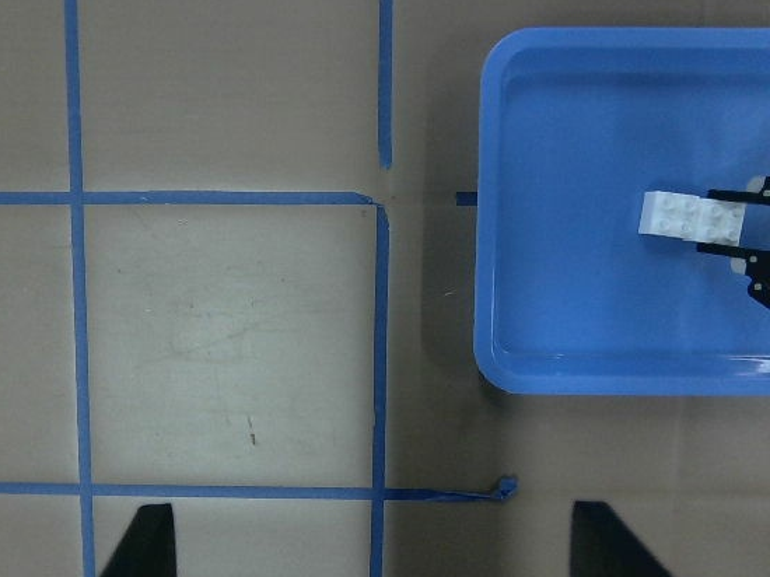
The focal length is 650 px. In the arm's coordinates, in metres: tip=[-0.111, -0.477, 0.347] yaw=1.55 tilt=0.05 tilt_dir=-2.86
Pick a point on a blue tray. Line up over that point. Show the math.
Blue tray: at (599, 116)
Where the gripper would land: (352, 320)
Gap right in the picture ≈ 0.191 m
Gap up in the picture ≈ 0.154 m
Picture right, in the arm's axes = (cos(yaw), sin(yaw)) = (cos(1.55), sin(1.55)) = (0.021, 1.000)
Picture up, in the arm's axes = (-sin(yaw), cos(yaw)) = (-1.000, 0.021)
Move = gap right × picture right + gap up × picture up = 0.191 × (0.021, 1.000) + 0.154 × (-1.000, 0.021) = (-0.150, 0.194) m
Goal = tip + move = (-0.111, -0.477) + (-0.150, 0.194) = (-0.261, -0.283) m
Length of the move = √((-0.150)² + 0.194²) = 0.245 m
Lined up before the move (within 0.02 m)? 0.245 ≥ 0.02, so no
